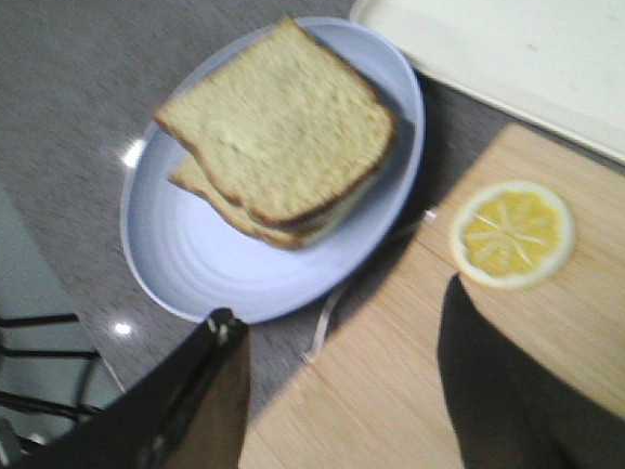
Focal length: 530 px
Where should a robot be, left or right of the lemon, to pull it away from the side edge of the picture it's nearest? left
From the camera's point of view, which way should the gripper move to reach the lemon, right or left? right
